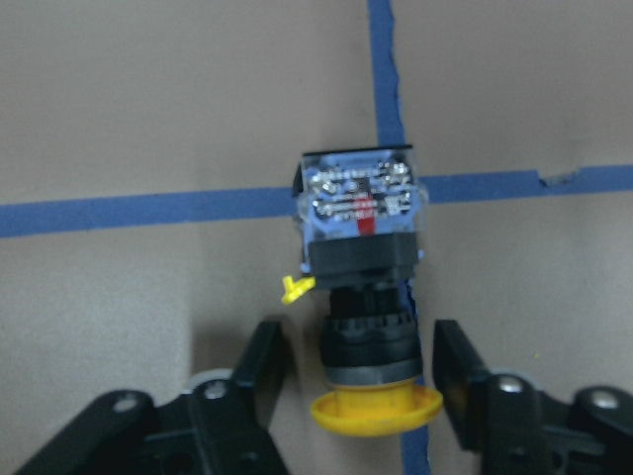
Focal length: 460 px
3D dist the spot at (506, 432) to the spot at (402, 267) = 2 inches.
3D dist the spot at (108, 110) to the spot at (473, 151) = 5 inches.
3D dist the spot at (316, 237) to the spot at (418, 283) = 2 inches.
